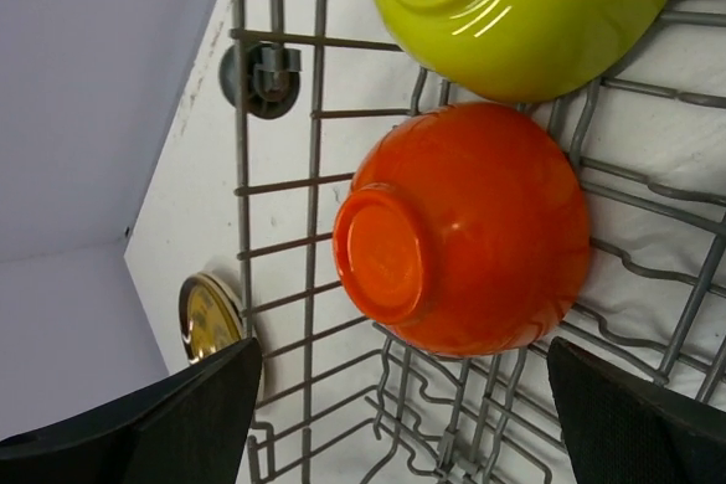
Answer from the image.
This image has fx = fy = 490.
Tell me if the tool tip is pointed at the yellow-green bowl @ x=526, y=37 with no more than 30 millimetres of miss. no
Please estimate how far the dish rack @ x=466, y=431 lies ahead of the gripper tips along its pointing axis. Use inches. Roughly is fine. 1 inch
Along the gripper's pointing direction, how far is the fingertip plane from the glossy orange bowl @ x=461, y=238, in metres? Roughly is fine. 0.03 metres
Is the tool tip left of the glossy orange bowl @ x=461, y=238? yes
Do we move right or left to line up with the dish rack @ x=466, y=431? right
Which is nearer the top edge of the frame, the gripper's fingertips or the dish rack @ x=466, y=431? the gripper's fingertips
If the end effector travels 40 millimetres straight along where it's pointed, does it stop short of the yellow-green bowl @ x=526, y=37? yes
